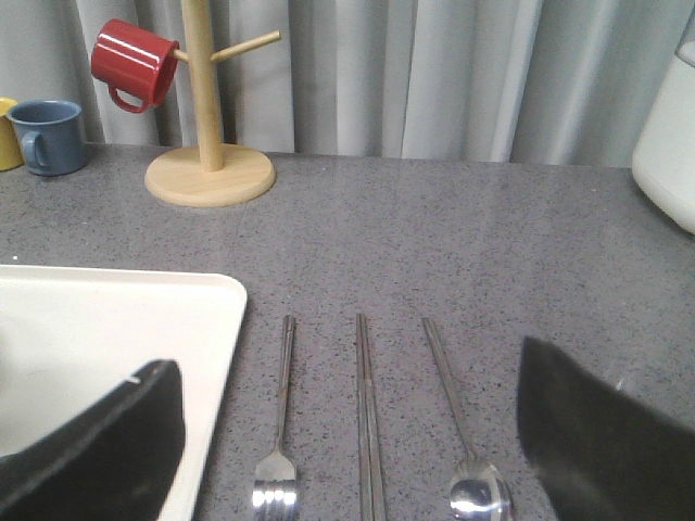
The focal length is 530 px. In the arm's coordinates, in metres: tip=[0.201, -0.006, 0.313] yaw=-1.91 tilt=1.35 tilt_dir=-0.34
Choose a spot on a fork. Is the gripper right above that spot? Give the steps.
Fork: at (274, 498)
Where the gripper would land: below the image
Gap right in the image ≈ -0.045 m
Gap up in the image ≈ 0.102 m
Image right, in the arm's axes = (cos(yaw), sin(yaw)) = (cos(-1.91), sin(-1.91)) = (-0.333, -0.943)
Image up, in the arm's axes = (-sin(yaw), cos(yaw)) = (0.943, -0.333)
Move = gap right × image right + gap up × image up = -0.045 × (-0.333, -0.943) + 0.102 × (0.943, -0.333) = (0.111, 0.008) m
Target = tip + move = (0.201, -0.006) + (0.111, 0.008) = (0.312, 0.002) m
Length of the move = √(0.111² + 0.008²) = 0.111 m
Lined up (within 0.02 m)? 0.111 ≥ 0.02, so no
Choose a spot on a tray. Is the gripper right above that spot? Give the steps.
Tray: at (78, 326)
Where the gripper would land: below the image
Gap right in the image ≈ -0.213 m
Gap up in the image ≈ 0.239 m
Image right, in the arm's axes = (cos(yaw), sin(yaw)) = (cos(-1.91), sin(-1.91)) = (-0.333, -0.943)
Image up, in the arm's axes = (-sin(yaw), cos(yaw)) = (0.943, -0.333)
Move = gap right × image right + gap up × image up = -0.213 × (-0.333, -0.943) + 0.239 × (0.943, -0.333) = (0.296, 0.121) m
Target = tip + move = (0.201, -0.006) + (0.296, 0.121) = (0.497, 0.115) m
Length of the move = √(0.296² + 0.121²) = 0.320 m
Lined up (within 0.02 m)? 0.320 ≥ 0.02, so no
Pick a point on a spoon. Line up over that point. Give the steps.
Spoon: at (479, 491)
Where the gripper would land: below the image
Gap right in the image ≈ 0.076 m
Gap up in the image ≈ 0.112 m
Image right, in the arm's axes = (cos(yaw), sin(yaw)) = (cos(-1.91), sin(-1.91)) = (-0.333, -0.943)
Image up, in the arm's axes = (-sin(yaw), cos(yaw)) = (0.943, -0.333)
Move = gap right × image right + gap up × image up = 0.076 × (-0.333, -0.943) + 0.112 × (0.943, -0.333) = (0.080, -0.109) m
Target = tip + move = (0.201, -0.006) + (0.080, -0.109) = (0.281, -0.115) m
Length of the move = √(0.080² + (-0.109)²) = 0.135 m
Already lined up (within 0.02 m)? 0.135 ≥ 0.02, so no
